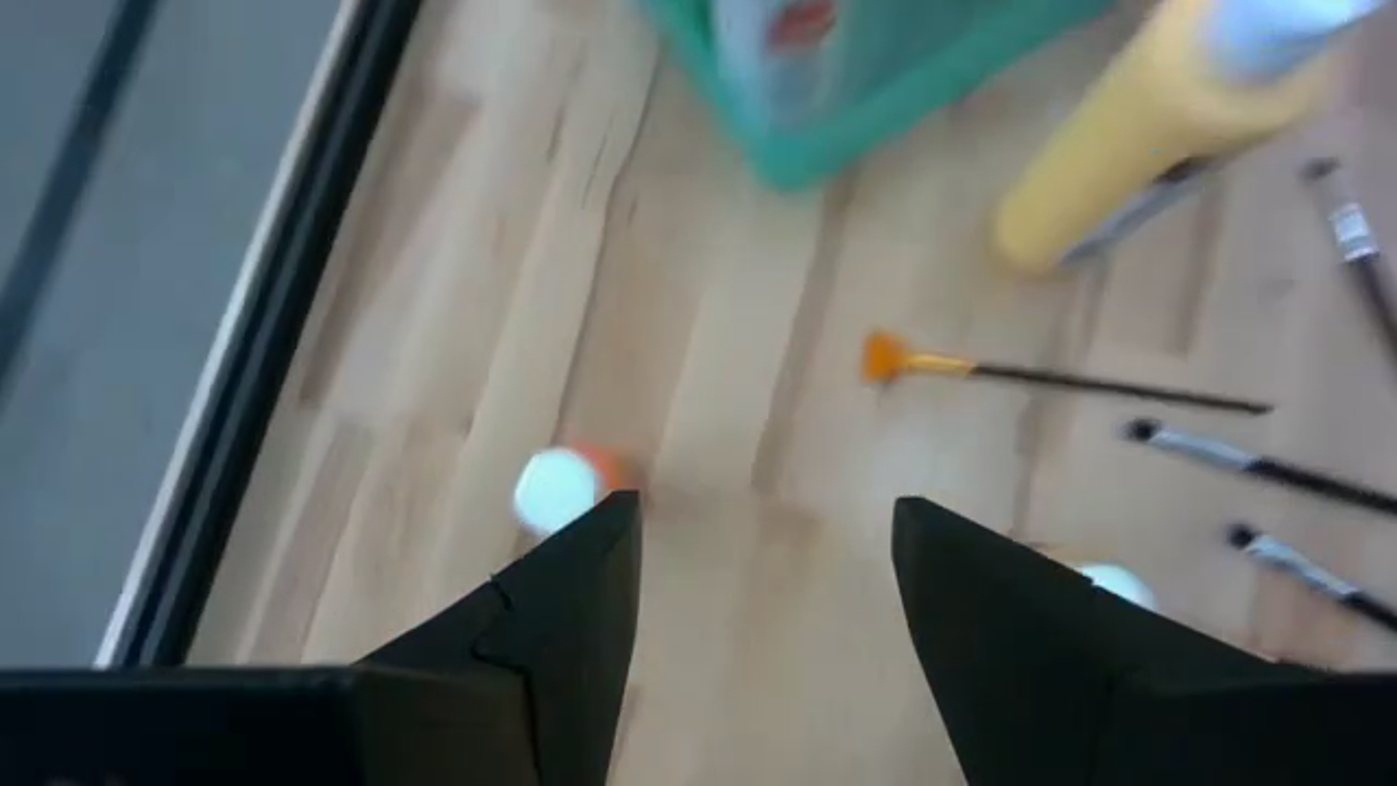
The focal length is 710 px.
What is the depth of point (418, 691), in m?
0.042
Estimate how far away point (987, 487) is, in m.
0.315
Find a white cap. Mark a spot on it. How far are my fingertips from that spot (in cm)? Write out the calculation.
Where the fingertips would meet: pixel (770, 524), depth: about 11.0 cm
White cap: pixel (559, 481), depth: about 22.7 cm
Ahead = object depth - fingertip depth = 22.7 - 11.0 = 11.7 cm
Right of the fingertips: about -5.6 cm
Down from the fingertips: about 0.7 cm
Distance = sqrt(ahead^2 + right^2 + down^2) = sqrt(11.7^2 + (-5.6)^2 + 0.7^2) = 13.0 cm
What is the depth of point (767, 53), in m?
0.257
